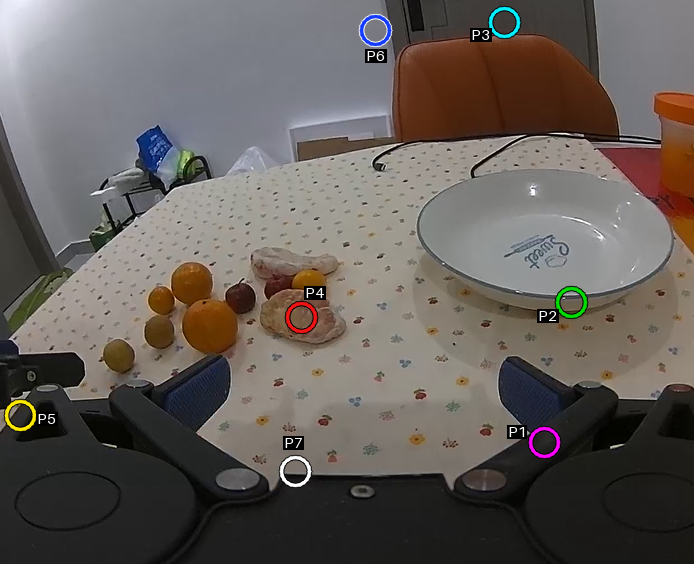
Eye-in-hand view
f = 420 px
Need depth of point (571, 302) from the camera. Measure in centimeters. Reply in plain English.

It's 23 cm away.

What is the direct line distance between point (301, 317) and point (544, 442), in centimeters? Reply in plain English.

Straight line: 24 cm.

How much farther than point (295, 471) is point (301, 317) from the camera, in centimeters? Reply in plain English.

by 9 cm

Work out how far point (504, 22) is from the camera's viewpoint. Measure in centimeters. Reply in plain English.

Depth: 140 cm.

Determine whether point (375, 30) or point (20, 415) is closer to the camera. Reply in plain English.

It looks like point (20, 415) is nearer.

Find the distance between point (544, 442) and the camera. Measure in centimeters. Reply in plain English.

7 cm or so.

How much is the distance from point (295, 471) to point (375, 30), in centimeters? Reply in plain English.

176 cm or so.

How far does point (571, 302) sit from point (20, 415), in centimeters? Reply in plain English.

Approximately 26 cm.

